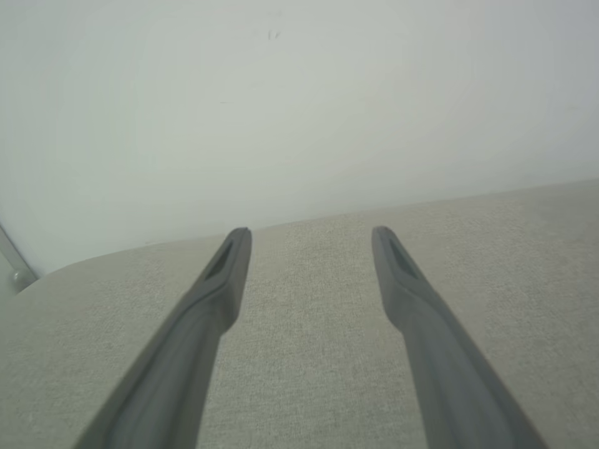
Compute the depth of the surface at <25, 249> in camera coordinates. Close to 739 mm.
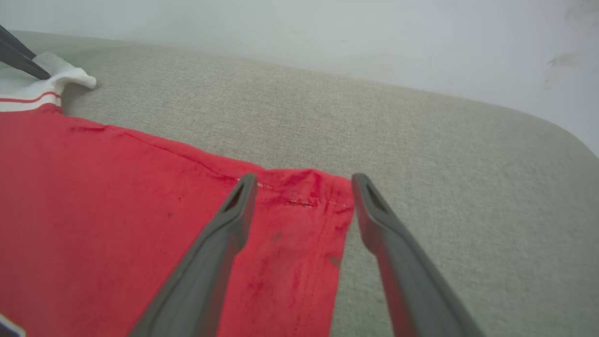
Compute the depth of the surface at <378, 101> in camera coordinates. Close to 272 mm.
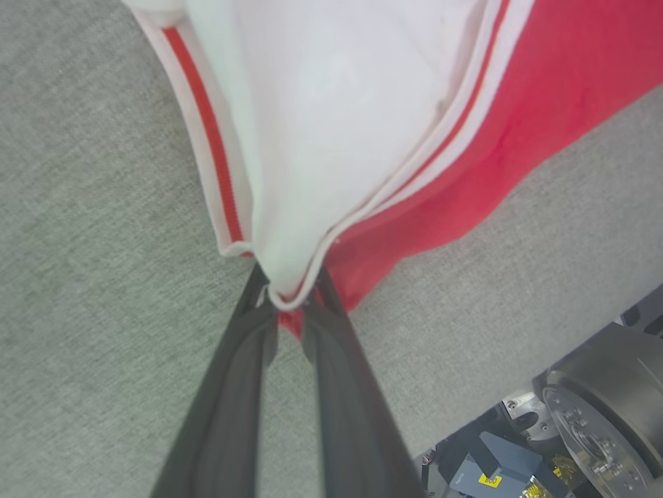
Compute the depth of the surface at <511, 83> in camera coordinates. Close to 108 mm.
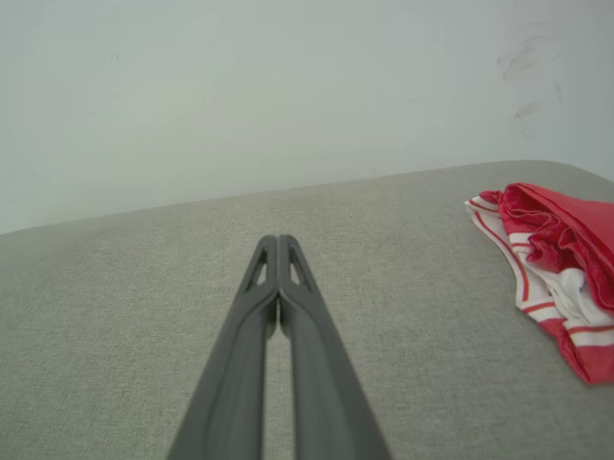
Compute the depth of the surface at <15, 19> in camera coordinates. Close to 531 mm.
